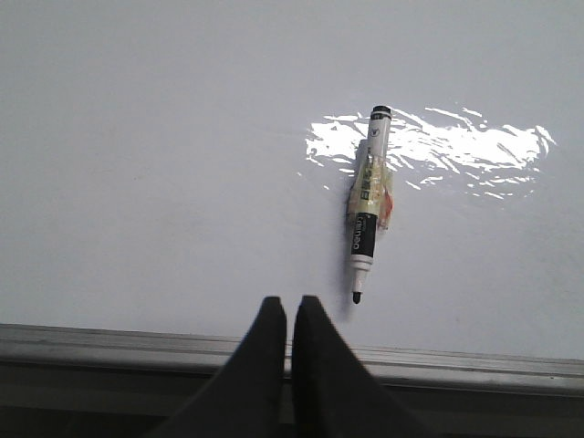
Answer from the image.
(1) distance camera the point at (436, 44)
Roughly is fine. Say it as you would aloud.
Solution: thirty-seven centimetres
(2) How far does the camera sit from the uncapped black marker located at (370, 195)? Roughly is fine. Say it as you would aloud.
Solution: twenty-nine centimetres
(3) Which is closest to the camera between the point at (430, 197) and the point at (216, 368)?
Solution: the point at (216, 368)
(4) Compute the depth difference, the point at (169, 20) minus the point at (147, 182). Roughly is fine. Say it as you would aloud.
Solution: five centimetres
